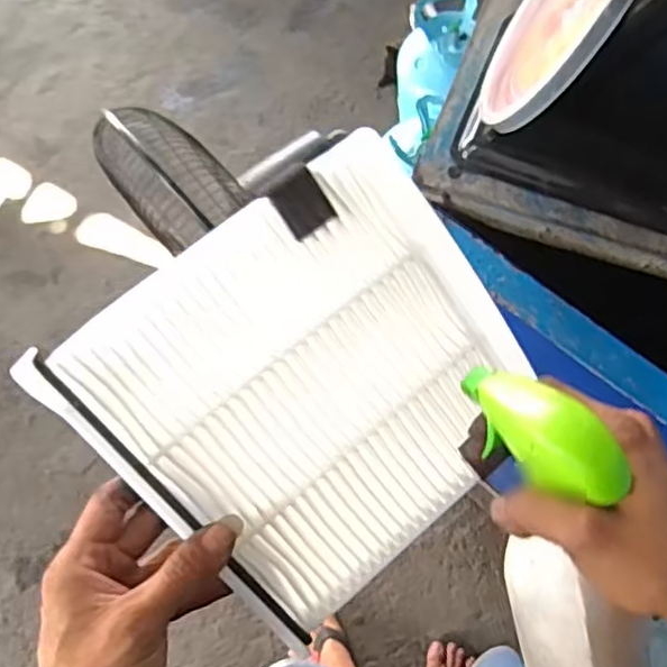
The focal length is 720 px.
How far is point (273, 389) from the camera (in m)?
0.410
